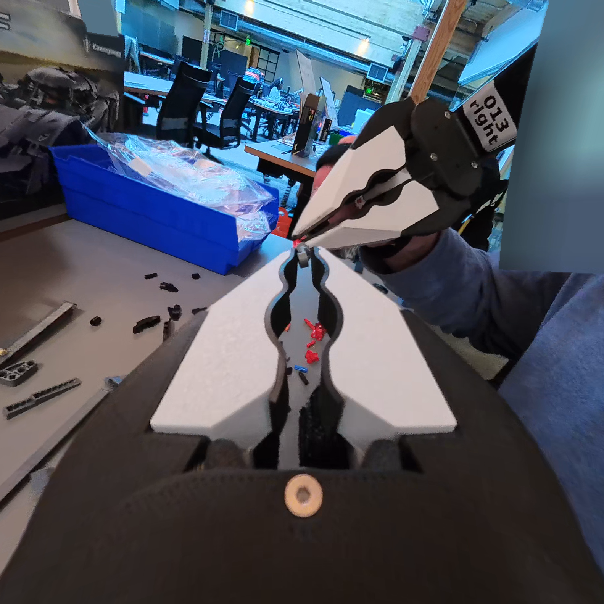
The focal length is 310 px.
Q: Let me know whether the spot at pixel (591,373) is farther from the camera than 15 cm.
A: yes
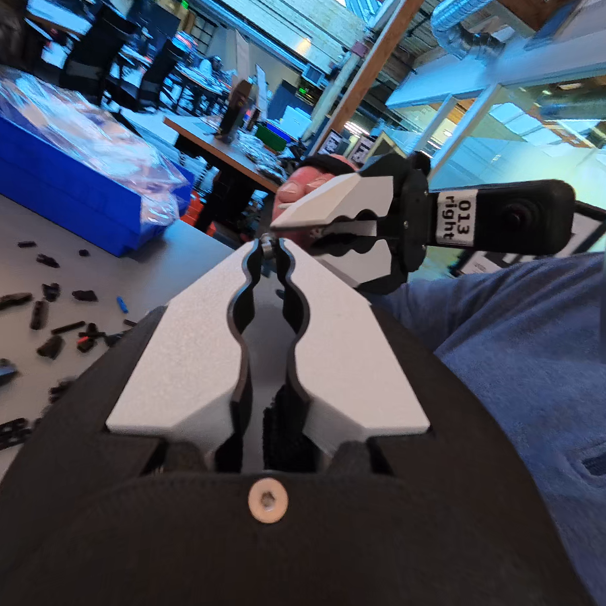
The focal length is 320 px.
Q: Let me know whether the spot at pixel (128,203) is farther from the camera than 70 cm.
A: no
